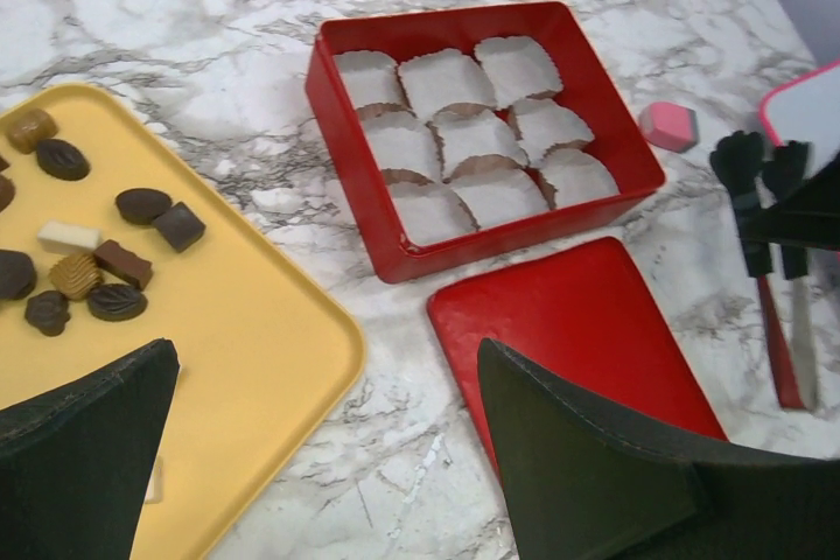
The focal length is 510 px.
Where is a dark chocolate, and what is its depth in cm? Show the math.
Position in the image: (4, 267)
Opposite edges: (5, 250), (5, 299)
Apparent span = 299 - 250 = 49 px
Physical span ≈ 3.1 cm
Depth = focal length · physical span / apparent span = 510 · 3.1 / 49 = 32.3 cm
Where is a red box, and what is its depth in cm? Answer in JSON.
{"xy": [408, 35], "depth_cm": 43.2}
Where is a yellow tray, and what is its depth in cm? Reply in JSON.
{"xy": [267, 338], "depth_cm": 35.2}
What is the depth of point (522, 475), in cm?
11.1
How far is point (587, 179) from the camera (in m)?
0.464
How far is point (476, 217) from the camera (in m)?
0.424
